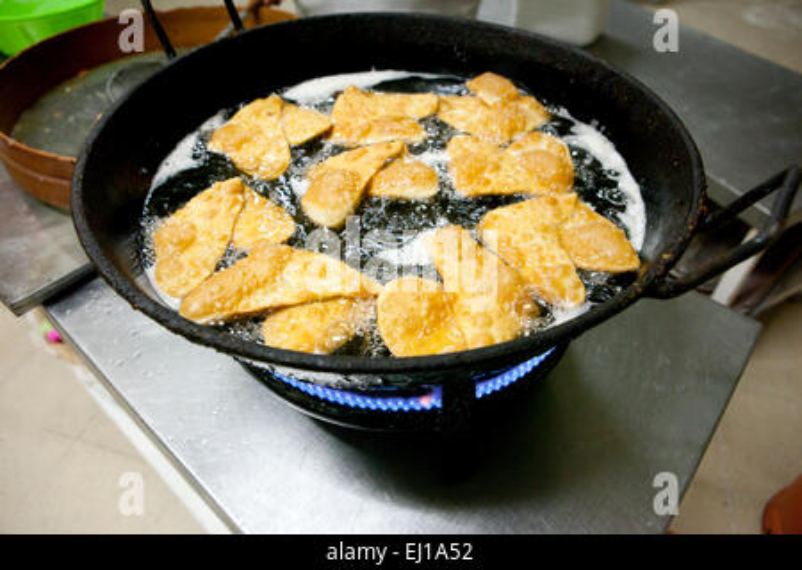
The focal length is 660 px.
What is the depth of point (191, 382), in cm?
63.4
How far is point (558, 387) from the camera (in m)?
0.641
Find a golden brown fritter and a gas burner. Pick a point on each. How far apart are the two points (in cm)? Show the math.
Golden brown fritter: pixel (273, 284), depth ≈ 50.6 cm
Gas burner: pixel (407, 401), depth ≈ 51.3 cm
Difference across the image ≈ 13.7 cm
Depth difference = 51.3 - 50.6 = 0.7 cm
Straight-line distance = √(difference across the image² + depth difference²) = √(13.7² + 0.7²) = 13.7 cm
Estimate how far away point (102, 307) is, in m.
0.681
